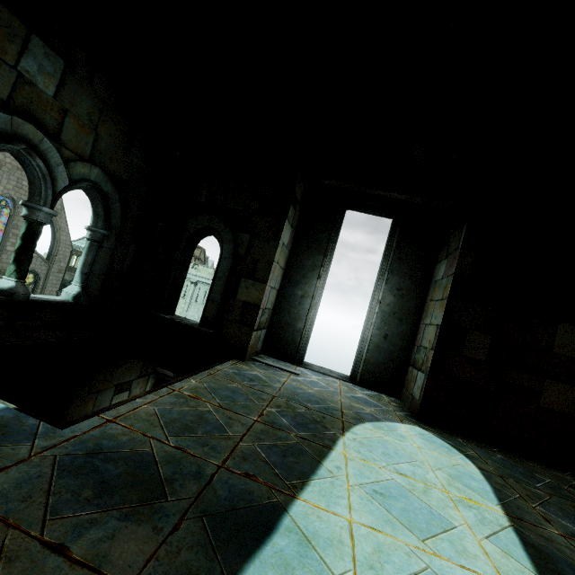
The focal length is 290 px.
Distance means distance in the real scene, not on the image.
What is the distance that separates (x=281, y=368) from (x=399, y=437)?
2423 millimetres

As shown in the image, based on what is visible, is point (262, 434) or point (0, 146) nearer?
point (262, 434)

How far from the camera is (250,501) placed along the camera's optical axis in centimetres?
179

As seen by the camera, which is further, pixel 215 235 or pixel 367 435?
pixel 215 235

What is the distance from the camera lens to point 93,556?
1212 mm

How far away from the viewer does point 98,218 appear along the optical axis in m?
4.54

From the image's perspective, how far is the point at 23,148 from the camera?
3266 millimetres

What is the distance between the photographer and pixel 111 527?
1361 mm

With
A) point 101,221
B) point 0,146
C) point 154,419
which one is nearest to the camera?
point 154,419

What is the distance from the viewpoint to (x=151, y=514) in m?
1.50

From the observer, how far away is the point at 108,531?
4.39ft

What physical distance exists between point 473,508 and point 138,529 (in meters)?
2.68

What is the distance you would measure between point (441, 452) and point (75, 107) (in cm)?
641

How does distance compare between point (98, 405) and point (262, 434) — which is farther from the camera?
point (98, 405)

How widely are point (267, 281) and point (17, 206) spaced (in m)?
34.2

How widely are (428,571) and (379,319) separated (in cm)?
475

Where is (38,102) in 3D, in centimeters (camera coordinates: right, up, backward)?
(-287, 212, -331)

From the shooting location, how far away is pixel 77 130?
150 inches

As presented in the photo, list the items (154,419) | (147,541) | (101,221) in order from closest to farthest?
(147,541) → (154,419) → (101,221)

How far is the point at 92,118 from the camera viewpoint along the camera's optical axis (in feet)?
13.0

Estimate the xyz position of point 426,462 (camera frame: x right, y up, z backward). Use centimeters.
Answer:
(153, -193, -317)

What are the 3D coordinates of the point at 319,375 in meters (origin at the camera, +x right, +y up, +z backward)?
(0.67, -1.84, -6.05)

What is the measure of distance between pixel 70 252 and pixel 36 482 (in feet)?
132
